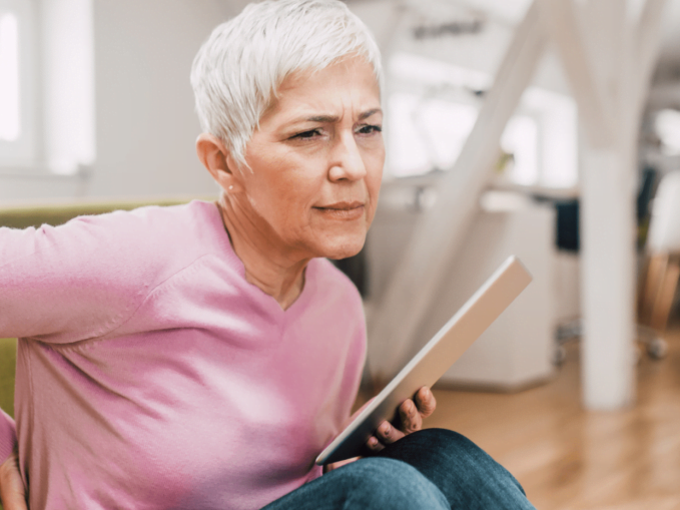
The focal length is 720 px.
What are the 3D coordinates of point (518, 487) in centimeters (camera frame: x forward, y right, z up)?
(82, 20, -27)

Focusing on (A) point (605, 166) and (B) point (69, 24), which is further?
(B) point (69, 24)

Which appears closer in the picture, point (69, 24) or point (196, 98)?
point (196, 98)

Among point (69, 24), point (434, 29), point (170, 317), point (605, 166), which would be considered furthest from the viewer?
point (434, 29)

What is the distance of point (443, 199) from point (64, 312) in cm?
226

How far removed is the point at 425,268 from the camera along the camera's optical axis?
282 centimetres

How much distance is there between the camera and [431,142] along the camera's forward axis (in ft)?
17.8

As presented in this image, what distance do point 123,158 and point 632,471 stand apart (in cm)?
263

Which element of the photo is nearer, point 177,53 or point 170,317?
point 170,317

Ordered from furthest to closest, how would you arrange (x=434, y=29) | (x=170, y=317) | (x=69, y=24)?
(x=434, y=29) > (x=69, y=24) > (x=170, y=317)

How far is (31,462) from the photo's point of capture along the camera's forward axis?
77cm

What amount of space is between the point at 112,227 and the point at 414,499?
38 centimetres

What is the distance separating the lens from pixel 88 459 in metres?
0.73

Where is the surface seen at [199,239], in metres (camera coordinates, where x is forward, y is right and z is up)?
(0.76, -0.15, 0.02)

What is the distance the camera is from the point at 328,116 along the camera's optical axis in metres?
0.72

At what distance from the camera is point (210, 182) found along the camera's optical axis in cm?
397

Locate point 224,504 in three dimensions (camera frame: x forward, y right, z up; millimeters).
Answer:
(759, -122, -264)

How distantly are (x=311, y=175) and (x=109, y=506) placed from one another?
39cm

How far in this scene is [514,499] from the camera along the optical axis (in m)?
0.79

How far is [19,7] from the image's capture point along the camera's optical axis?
3238mm

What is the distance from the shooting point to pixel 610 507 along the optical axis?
174 centimetres

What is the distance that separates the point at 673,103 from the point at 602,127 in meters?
6.47

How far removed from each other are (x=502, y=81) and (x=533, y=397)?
1269mm
